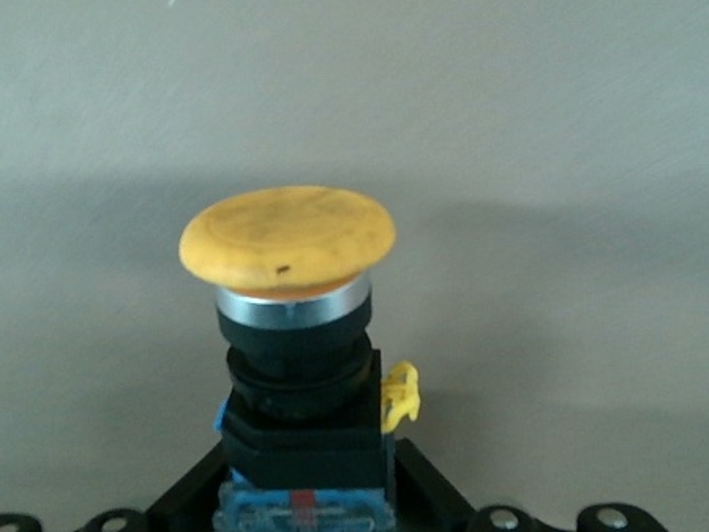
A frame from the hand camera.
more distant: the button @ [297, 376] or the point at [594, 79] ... The point at [594, 79].
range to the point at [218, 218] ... 11 centimetres.
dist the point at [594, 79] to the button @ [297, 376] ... 13 centimetres.
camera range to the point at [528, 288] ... 19 centimetres.
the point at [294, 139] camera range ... 19 centimetres.
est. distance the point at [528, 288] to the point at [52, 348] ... 17 centimetres.
